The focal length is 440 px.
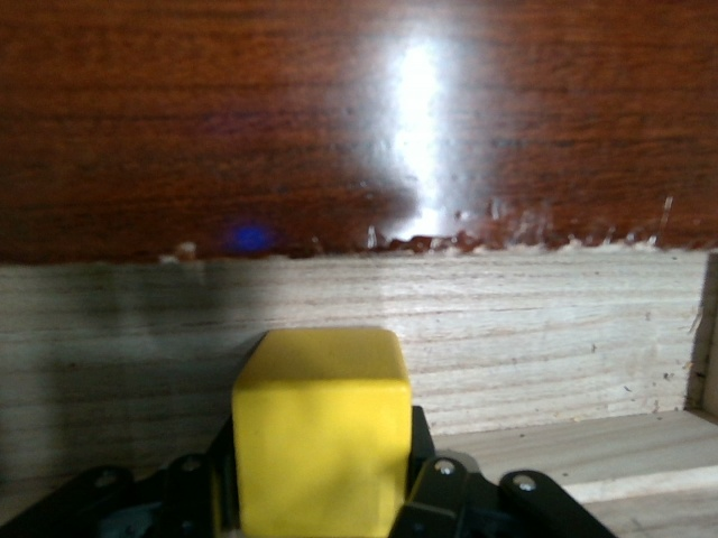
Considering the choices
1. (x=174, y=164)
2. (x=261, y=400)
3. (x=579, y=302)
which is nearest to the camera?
(x=174, y=164)

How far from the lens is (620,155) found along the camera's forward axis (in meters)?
0.08

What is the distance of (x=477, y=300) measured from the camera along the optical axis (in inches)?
7.04

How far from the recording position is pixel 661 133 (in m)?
0.08

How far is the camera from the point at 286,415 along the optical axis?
0.12m

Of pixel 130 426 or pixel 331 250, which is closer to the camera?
pixel 331 250

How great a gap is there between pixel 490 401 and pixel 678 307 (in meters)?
0.10

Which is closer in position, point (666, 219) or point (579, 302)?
point (666, 219)

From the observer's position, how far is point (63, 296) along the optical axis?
0.15 meters

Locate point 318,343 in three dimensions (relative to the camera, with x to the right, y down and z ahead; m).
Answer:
(-0.015, 0.025, 0.151)

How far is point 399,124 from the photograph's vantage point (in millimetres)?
75

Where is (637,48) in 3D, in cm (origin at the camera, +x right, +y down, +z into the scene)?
(5.1, -4.1, 8.0)

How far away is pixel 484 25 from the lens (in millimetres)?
75

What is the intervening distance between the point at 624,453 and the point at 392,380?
0.401ft

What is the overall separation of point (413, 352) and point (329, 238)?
11.3 cm

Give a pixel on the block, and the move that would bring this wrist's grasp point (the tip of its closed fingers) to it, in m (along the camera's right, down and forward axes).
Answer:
(322, 426), offset (0.000, -0.017, -0.045)

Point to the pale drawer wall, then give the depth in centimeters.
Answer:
(539,336), 18.6 centimeters

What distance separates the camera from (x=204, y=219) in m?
0.07

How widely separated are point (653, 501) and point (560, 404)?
0.154 ft
